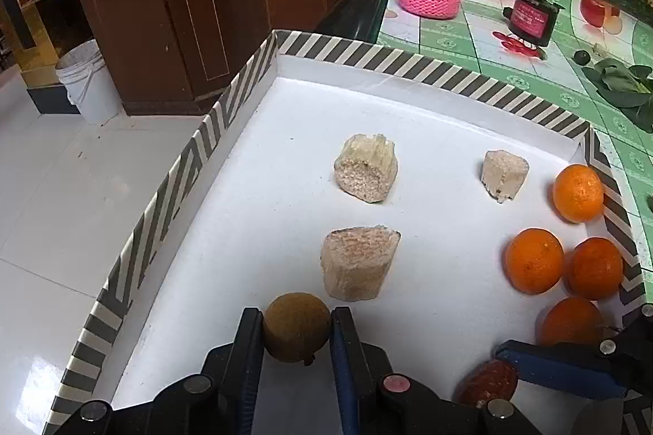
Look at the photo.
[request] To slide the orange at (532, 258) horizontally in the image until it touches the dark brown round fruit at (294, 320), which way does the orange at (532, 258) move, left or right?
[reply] Left
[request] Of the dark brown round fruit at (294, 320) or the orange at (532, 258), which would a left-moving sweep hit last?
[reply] The dark brown round fruit
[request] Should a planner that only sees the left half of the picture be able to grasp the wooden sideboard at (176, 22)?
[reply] Yes
